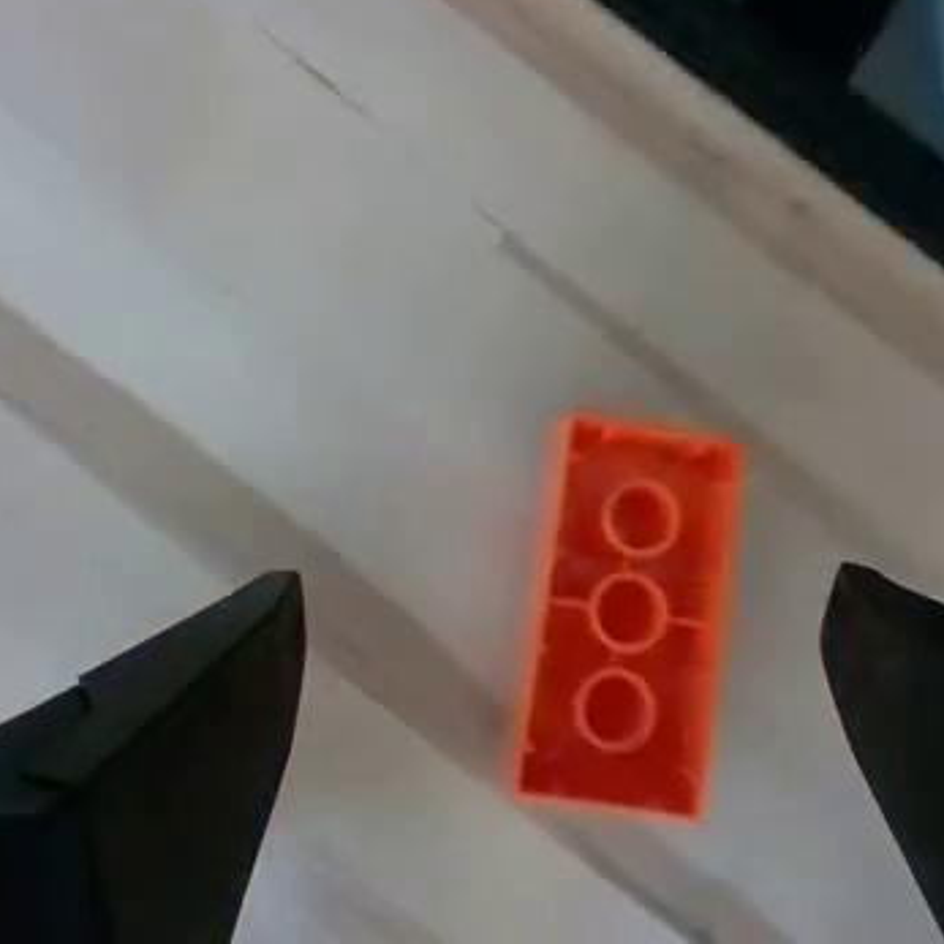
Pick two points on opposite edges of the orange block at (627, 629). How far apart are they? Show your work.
True span ≈ 6.6 cm
Opposite edges: (604, 807), (653, 429)
Apparent span = √((653 − 604)² + (807 − 429)²) = 381 px
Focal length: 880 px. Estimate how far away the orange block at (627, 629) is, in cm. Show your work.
Depth = focal length × true span ÷ apparent span = 880 × 6.6 ÷ 381 = 15.2 cm
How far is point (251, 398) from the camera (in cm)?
16.9
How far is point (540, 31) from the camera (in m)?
0.19
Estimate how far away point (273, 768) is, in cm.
9.4
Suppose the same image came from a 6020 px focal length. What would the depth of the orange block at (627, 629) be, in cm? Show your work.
Depth = focal length × true span ÷ apparent span = 6020 × 6.6 ÷ 381 = 104.3 cm
